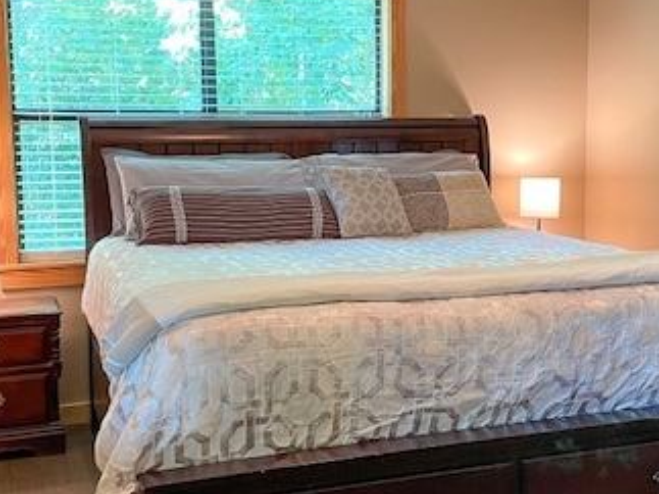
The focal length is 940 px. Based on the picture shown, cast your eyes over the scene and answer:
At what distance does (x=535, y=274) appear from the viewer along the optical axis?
2.60 m

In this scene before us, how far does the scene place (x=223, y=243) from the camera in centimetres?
358

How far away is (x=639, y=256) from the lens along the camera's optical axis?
2899 millimetres

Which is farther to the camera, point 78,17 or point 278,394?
point 78,17

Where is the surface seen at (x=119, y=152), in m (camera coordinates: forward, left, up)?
(4.02, 0.88, 0.40)

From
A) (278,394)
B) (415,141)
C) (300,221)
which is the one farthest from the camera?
(415,141)

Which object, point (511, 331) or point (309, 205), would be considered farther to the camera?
point (309, 205)

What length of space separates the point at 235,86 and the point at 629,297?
7.75ft

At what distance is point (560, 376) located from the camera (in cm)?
252

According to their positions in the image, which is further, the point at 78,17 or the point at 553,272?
the point at 78,17

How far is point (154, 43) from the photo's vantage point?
424 cm

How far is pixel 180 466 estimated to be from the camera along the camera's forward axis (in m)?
2.23

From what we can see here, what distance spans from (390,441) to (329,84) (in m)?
2.53

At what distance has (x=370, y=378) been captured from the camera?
2.37m

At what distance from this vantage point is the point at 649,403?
103 inches

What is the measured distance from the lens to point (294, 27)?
446cm

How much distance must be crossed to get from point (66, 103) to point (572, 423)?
268 cm

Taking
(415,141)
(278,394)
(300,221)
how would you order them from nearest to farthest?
1. (278,394)
2. (300,221)
3. (415,141)

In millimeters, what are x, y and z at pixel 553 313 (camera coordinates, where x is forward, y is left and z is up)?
(2513, -606, -179)

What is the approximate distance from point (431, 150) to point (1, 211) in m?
1.94

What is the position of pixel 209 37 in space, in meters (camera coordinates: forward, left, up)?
(4.32, 0.54, 0.95)

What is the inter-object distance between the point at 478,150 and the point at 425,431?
7.80ft

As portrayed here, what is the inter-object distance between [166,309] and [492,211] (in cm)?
208
